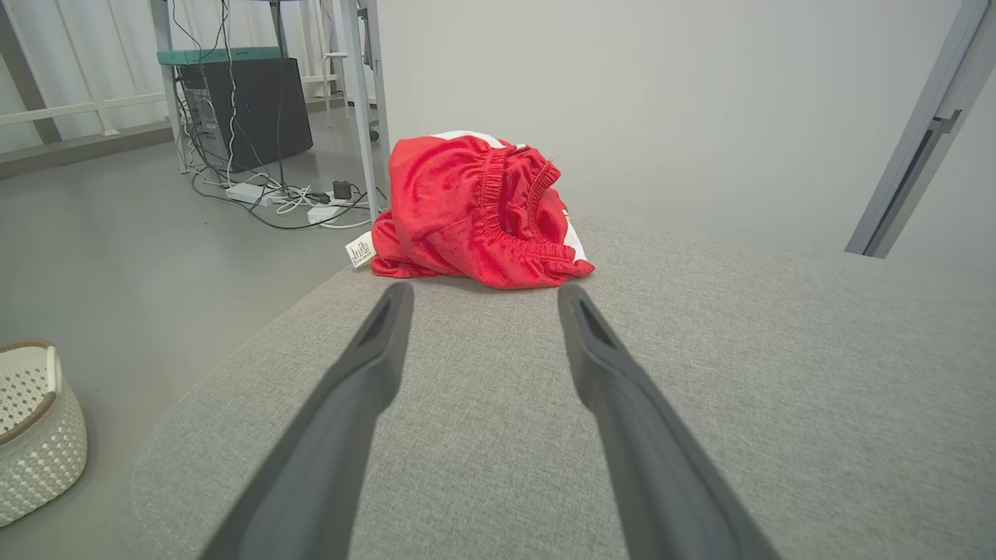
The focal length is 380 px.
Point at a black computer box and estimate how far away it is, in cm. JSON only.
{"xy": [205, 78], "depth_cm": 149.3}
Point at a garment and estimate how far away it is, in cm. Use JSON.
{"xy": [475, 222], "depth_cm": 32.6}
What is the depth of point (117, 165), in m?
2.070
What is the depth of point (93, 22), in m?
1.807
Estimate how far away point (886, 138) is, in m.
0.568
